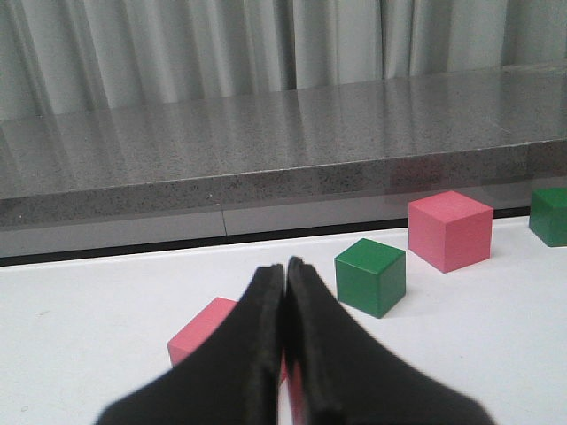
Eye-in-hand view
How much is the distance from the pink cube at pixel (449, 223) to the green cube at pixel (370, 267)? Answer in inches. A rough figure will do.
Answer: 4in.
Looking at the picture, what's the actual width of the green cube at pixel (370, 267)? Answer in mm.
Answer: 66mm.
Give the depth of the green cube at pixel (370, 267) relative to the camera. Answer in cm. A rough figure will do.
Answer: 39cm.
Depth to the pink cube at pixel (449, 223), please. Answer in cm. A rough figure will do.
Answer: 44cm.
